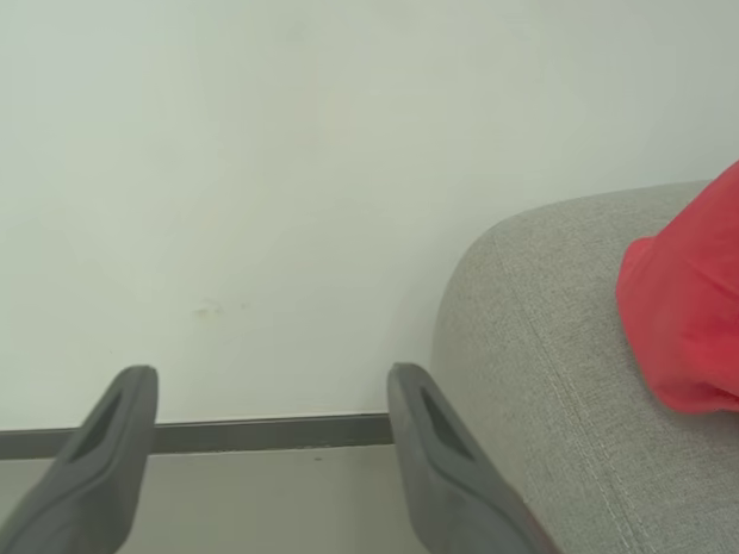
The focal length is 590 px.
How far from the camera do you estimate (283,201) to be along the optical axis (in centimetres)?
56.3

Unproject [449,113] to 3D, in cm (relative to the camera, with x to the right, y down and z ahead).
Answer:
(6.6, -13.6, 53.0)

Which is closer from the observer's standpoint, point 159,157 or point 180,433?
point 159,157

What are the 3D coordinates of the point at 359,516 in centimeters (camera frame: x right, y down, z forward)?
(-0.9, 26.4, 62.1)

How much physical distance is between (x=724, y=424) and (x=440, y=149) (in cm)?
34.8

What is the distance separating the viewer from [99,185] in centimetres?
55.1

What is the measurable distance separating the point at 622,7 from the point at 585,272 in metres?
0.237

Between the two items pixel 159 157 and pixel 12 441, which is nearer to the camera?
pixel 159 157

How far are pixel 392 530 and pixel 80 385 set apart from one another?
407 mm

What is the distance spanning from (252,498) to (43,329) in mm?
311

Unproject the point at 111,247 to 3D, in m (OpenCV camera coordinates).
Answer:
(-0.262, -0.032, 0.580)

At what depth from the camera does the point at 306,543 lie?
59.2cm

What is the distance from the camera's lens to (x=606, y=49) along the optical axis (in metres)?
0.510

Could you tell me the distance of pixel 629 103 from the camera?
52.9 centimetres

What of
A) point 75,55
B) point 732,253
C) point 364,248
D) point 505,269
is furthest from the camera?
point 364,248

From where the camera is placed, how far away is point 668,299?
25.7 cm

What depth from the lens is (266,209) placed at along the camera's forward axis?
56.6 cm

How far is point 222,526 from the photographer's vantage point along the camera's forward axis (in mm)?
614

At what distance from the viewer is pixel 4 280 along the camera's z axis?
1.949 ft

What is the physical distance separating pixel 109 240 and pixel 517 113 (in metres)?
0.399

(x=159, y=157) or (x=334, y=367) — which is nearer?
(x=159, y=157)

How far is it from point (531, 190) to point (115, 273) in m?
0.417

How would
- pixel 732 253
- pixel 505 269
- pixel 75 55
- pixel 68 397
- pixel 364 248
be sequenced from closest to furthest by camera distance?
pixel 732 253 → pixel 505 269 → pixel 75 55 → pixel 364 248 → pixel 68 397
